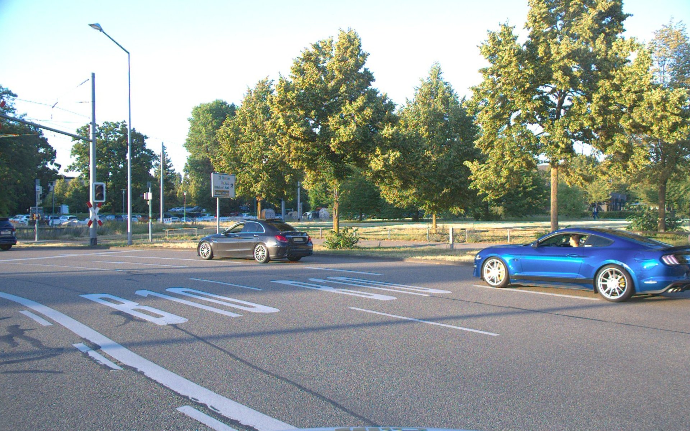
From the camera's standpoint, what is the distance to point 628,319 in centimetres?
895

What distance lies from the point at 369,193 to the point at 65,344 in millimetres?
63374

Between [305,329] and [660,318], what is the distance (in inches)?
219

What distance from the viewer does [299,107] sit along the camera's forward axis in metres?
24.3

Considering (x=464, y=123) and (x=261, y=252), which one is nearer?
(x=261, y=252)

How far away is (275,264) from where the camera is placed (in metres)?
18.3

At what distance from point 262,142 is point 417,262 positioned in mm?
19270

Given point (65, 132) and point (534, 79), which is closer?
point (534, 79)

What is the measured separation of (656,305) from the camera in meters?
10.2

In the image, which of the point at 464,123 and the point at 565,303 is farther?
the point at 464,123

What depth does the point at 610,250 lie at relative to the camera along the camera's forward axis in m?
11.2

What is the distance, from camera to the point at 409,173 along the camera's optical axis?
1015 inches

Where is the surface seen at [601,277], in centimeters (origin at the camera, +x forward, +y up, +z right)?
(1123, -120, 485)

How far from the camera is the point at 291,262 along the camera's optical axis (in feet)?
62.4

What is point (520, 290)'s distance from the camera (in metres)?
12.0

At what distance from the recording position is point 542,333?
764 centimetres

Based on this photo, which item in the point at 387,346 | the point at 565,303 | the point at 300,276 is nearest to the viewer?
the point at 387,346

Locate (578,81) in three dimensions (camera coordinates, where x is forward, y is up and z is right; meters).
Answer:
(16.99, 3.64, 6.66)

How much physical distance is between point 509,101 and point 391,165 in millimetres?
7011

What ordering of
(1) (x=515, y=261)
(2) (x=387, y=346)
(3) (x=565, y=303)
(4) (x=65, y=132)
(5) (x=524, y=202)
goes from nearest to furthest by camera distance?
(2) (x=387, y=346) < (3) (x=565, y=303) < (1) (x=515, y=261) < (4) (x=65, y=132) < (5) (x=524, y=202)

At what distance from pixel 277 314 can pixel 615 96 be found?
13387 millimetres

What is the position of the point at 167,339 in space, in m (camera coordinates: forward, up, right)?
(7.13, -1.50, -2.25)

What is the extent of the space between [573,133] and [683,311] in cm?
863
